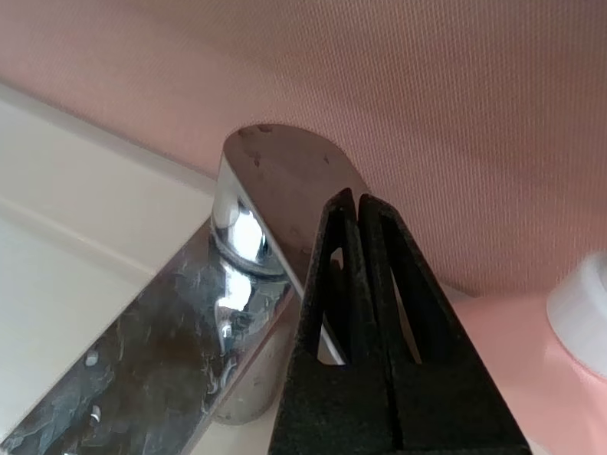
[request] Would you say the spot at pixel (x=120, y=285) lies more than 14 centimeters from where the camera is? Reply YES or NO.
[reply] YES
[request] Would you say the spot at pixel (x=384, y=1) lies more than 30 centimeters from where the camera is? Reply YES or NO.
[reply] NO
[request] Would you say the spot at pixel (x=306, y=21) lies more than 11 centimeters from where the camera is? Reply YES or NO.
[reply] YES
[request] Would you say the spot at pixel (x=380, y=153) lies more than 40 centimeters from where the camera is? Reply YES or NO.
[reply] NO
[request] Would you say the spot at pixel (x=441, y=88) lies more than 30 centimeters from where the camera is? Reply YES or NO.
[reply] NO
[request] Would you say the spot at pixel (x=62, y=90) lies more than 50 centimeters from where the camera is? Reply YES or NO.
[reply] NO
